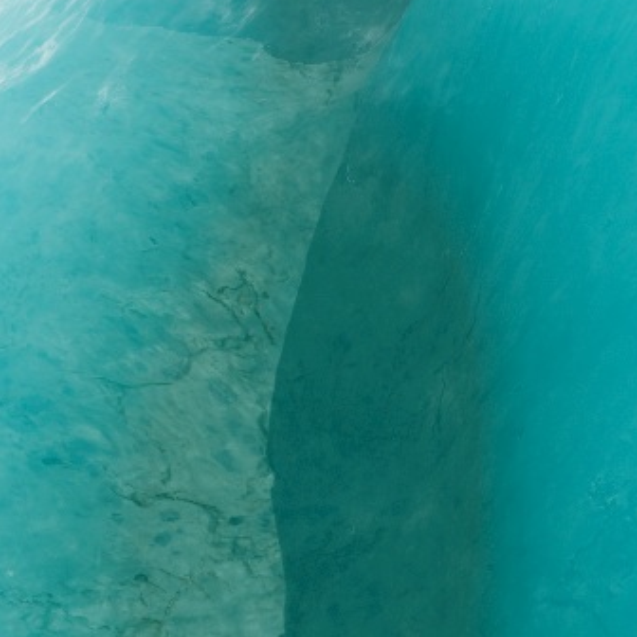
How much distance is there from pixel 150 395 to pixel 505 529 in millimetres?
6085

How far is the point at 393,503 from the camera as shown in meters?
9.39

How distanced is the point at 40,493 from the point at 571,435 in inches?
275

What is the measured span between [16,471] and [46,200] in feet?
16.1

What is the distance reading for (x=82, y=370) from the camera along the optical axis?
944cm

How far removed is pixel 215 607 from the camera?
8416mm

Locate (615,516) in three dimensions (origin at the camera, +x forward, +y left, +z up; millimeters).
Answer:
(4432, -1971, -1385)

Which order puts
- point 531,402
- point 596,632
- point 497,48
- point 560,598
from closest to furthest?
point 596,632, point 560,598, point 531,402, point 497,48

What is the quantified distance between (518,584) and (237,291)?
7407 millimetres

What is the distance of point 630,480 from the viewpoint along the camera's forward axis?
14.5 feet

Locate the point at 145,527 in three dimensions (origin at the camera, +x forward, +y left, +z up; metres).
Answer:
(8.86, 2.72, -3.29)

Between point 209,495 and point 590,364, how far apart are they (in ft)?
21.2

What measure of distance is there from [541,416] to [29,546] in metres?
6.78

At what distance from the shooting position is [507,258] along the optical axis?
7.63 m

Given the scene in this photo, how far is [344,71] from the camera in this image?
14.2 metres

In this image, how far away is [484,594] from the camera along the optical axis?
250 inches

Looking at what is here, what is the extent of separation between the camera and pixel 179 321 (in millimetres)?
10776

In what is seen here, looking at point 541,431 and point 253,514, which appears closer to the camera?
point 541,431

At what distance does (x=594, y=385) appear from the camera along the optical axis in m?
5.26

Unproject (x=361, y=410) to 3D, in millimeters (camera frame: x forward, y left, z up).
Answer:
(11074, -689, -1704)

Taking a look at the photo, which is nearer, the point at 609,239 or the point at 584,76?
the point at 609,239

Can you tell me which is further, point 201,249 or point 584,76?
point 201,249

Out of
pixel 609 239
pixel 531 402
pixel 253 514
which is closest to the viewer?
pixel 609 239
